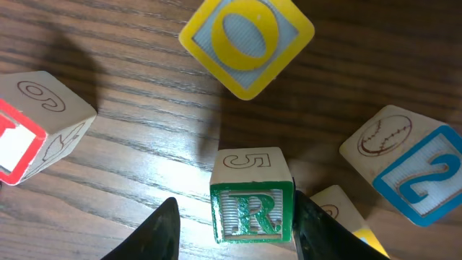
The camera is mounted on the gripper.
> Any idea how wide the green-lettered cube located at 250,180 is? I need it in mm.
29
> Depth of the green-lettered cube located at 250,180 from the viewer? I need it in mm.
83
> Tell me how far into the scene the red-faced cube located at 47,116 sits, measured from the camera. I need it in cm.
8.6
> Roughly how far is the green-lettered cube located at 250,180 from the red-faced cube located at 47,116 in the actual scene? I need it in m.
0.078
